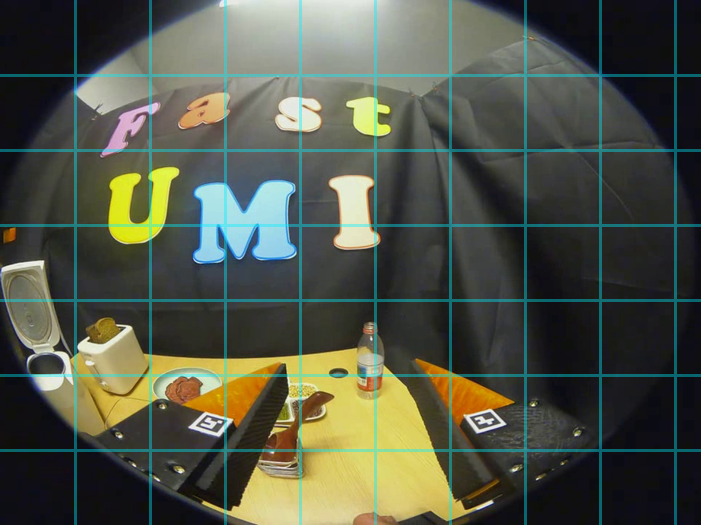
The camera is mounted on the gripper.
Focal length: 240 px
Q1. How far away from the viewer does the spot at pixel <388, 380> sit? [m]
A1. Roughly 0.552 m.

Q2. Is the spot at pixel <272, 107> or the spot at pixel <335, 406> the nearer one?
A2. The spot at pixel <335, 406>.

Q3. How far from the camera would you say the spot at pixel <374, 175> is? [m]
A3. Roughly 0.856 m.

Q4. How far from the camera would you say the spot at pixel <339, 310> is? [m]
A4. Roughly 0.808 m.

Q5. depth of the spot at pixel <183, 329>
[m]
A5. Roughly 0.652 m.

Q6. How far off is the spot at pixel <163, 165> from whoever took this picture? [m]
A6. Roughly 0.595 m.

